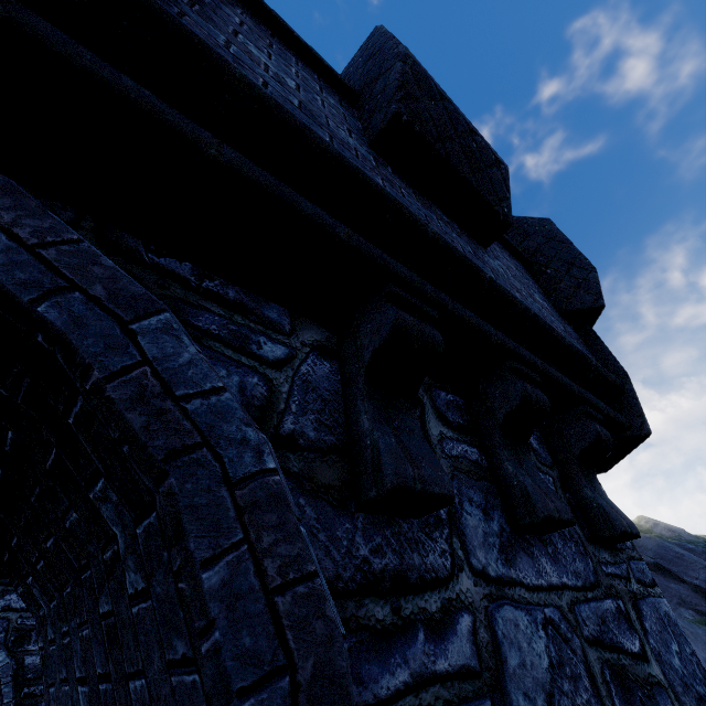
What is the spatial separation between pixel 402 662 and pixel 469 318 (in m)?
1.43

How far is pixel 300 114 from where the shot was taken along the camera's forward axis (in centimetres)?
171

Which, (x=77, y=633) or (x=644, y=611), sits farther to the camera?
(x=644, y=611)

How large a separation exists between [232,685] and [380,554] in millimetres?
584

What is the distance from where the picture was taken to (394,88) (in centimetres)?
230

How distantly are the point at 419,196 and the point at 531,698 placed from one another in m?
2.61

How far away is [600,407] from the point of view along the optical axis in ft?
9.06

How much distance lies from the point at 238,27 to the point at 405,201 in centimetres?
127

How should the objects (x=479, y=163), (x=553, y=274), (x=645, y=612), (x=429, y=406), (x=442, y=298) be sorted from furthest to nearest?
(x=553, y=274)
(x=479, y=163)
(x=645, y=612)
(x=429, y=406)
(x=442, y=298)

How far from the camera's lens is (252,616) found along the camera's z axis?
0.75m

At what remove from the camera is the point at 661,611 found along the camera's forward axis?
2334 millimetres

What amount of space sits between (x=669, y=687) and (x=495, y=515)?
1.37 meters

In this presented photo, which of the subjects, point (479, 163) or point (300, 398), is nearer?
point (300, 398)

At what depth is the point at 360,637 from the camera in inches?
37.9

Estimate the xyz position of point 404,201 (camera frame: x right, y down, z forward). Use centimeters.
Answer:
(30, -90, 208)

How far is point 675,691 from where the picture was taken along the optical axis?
1875mm

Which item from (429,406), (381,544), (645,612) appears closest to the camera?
(381,544)

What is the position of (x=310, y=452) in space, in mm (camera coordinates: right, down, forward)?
(-146, 342, 1211)

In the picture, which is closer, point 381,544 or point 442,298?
point 381,544

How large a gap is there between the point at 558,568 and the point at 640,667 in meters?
0.62

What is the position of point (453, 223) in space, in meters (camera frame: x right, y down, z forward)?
(0.79, -1.02, 2.77)

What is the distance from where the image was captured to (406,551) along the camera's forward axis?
1237mm

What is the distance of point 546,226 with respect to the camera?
15.7ft
